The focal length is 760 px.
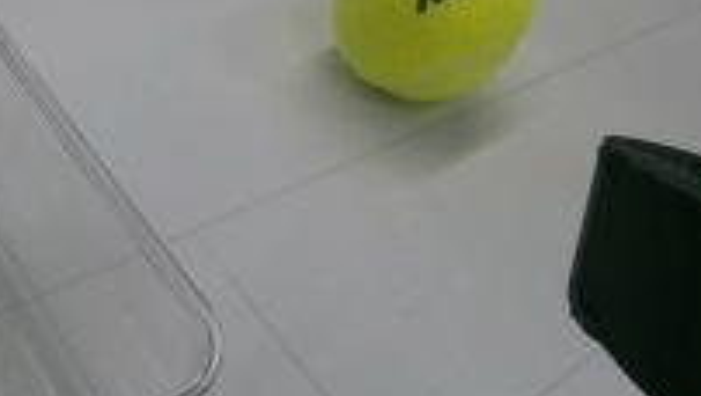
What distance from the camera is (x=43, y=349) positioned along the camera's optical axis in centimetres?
17.6

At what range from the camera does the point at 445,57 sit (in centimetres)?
24.8

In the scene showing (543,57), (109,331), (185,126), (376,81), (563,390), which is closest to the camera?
(109,331)

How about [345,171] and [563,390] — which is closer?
[563,390]

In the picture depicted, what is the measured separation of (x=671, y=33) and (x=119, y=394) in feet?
0.978

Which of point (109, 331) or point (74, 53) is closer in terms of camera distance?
point (109, 331)

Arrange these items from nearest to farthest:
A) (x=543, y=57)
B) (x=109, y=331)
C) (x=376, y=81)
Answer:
(x=109, y=331)
(x=376, y=81)
(x=543, y=57)

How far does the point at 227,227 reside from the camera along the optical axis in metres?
0.220

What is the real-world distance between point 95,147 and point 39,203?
0.029 m

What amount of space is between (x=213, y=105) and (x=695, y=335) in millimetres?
194

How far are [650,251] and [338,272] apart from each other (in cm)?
13.5

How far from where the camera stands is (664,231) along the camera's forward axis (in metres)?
0.090

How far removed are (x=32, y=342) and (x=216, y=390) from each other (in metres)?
0.048

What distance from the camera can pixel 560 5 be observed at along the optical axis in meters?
0.360

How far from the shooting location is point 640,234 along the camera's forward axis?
9.3 cm

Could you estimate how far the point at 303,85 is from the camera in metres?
0.275

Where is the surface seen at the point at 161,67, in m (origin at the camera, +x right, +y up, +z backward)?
(-0.067, 0.046, -0.262)

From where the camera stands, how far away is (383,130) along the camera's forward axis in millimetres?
269

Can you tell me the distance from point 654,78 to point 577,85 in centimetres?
3.9

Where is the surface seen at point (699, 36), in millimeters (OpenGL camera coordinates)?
(151, 71, -371)

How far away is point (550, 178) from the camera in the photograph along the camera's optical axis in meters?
0.275

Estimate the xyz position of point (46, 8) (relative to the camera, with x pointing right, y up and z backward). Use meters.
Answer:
(-0.113, 0.071, -0.269)

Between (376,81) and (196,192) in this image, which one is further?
(376,81)
